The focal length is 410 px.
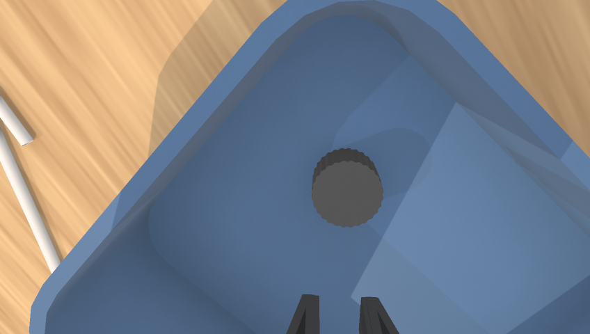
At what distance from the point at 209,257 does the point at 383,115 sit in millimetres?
102

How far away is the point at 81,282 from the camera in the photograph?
135mm

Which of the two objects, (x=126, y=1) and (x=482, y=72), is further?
(x=126, y=1)

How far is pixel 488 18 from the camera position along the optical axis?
15.5 centimetres

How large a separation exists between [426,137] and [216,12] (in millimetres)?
98

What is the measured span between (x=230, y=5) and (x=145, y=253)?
11.2 centimetres

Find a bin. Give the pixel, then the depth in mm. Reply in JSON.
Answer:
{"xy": [257, 227], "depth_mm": 185}

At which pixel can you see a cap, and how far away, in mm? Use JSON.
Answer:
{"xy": [346, 188], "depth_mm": 157}

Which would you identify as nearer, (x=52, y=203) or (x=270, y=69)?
(x=270, y=69)

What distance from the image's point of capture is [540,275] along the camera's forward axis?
18.3 centimetres

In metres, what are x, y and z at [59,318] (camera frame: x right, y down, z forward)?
(-0.072, 0.046, 0.126)

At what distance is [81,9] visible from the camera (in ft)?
0.539

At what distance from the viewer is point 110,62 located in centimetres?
17.0

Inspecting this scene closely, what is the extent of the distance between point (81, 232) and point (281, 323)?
10.6 cm

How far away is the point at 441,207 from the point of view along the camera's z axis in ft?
0.578

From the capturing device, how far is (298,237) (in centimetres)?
18.5

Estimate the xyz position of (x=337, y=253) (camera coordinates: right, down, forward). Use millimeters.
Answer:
(19, 39, 187)

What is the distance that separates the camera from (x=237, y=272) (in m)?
0.193
